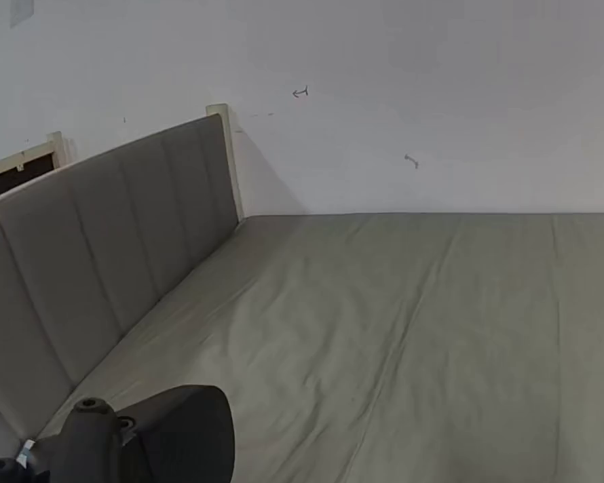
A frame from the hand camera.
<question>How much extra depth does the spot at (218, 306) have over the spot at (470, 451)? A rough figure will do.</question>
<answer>43 cm</answer>
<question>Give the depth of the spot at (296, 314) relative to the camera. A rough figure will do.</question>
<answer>77 cm</answer>
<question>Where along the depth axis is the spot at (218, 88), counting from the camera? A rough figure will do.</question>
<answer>120 cm</answer>
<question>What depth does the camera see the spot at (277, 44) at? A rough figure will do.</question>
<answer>108 cm</answer>
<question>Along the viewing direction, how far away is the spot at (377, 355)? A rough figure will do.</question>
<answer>62 cm</answer>
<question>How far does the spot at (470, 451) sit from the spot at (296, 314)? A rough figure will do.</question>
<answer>43 cm</answer>
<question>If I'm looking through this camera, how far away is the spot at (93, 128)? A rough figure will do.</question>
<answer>144 cm</answer>
